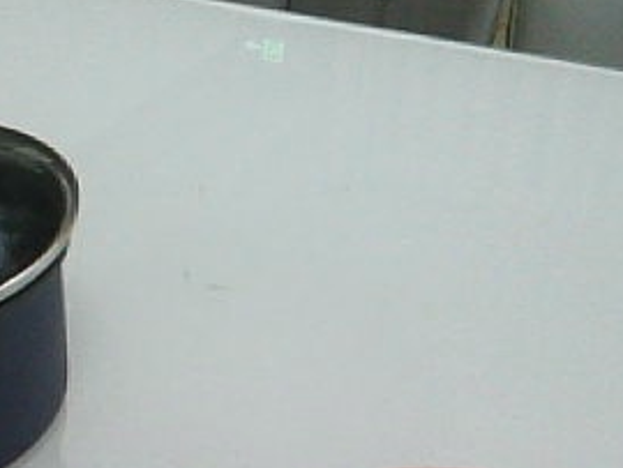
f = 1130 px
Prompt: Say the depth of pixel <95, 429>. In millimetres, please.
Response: 482 mm from the camera.

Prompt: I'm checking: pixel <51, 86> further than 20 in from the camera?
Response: Yes

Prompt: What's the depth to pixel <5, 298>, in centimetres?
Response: Maybe 40.5 cm.

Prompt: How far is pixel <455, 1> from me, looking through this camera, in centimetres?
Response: Pixel <455, 1> sits about 111.5 cm away.

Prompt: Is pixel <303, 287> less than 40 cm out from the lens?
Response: No

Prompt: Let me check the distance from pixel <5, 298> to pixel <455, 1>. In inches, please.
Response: Somewhere around 31.0 in.

